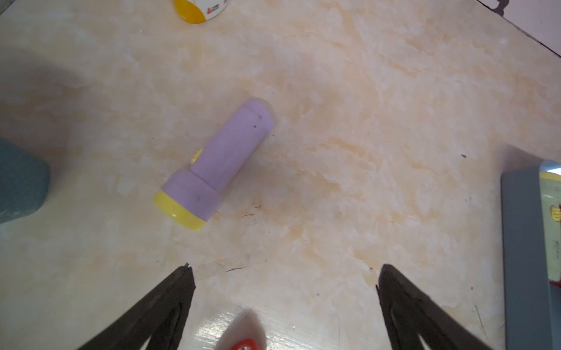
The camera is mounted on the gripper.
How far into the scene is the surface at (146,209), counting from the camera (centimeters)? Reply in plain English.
The camera sees the surface at (146,209) at a depth of 18.1 cm.
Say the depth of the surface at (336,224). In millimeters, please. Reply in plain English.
The surface at (336,224) sits 215 mm from the camera.
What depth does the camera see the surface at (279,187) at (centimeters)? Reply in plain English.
The surface at (279,187) lies at roughly 21.0 cm from the camera.
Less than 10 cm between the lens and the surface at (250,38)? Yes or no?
no
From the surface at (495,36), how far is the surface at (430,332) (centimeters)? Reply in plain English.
The real-world distance between the surface at (495,36) and the surface at (430,332) is approximately 48.9 cm.
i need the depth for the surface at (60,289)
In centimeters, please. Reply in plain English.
The camera is separated from the surface at (60,289) by 15.8 cm.
